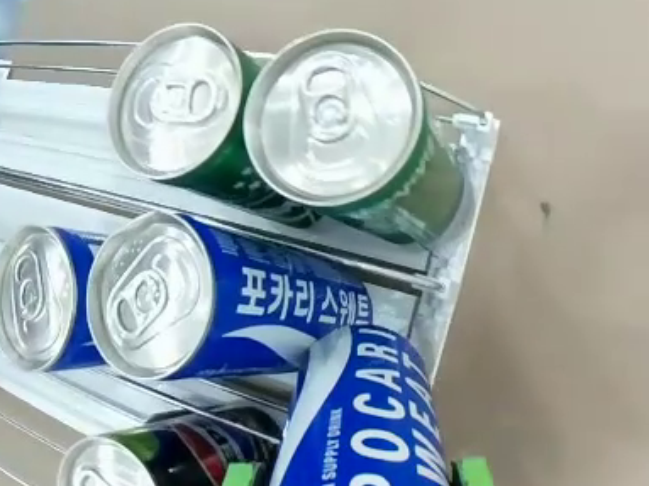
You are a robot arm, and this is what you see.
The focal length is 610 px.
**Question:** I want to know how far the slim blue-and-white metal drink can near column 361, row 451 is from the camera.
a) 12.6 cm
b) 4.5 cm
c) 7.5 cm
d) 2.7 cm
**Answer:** a) 12.6 cm

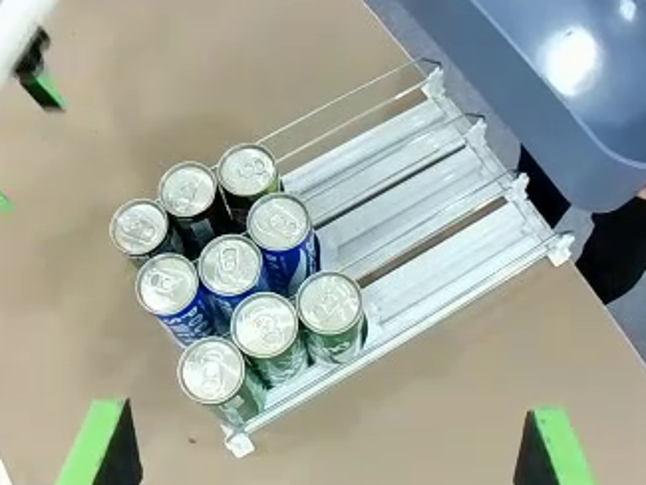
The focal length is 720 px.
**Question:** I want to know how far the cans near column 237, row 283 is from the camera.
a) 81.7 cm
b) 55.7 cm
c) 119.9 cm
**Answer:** b) 55.7 cm

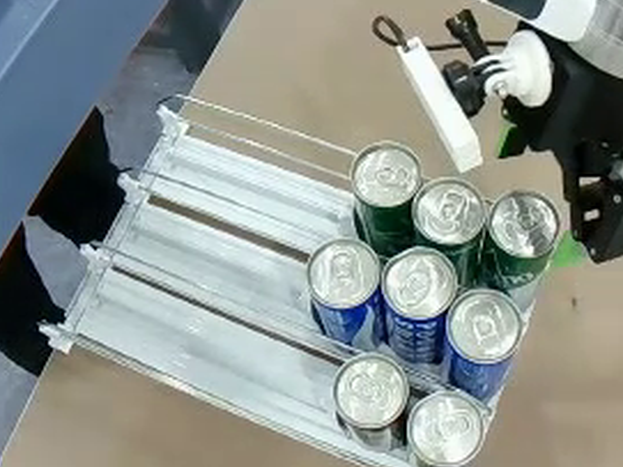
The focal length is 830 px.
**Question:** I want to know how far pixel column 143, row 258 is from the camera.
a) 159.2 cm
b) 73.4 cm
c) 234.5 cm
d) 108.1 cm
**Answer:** b) 73.4 cm

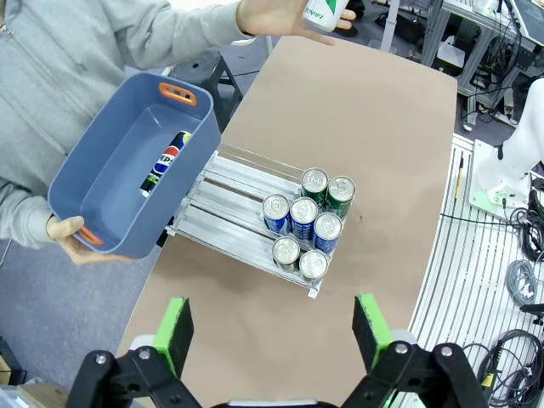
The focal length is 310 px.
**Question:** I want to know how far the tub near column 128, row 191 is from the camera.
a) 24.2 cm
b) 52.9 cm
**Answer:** b) 52.9 cm

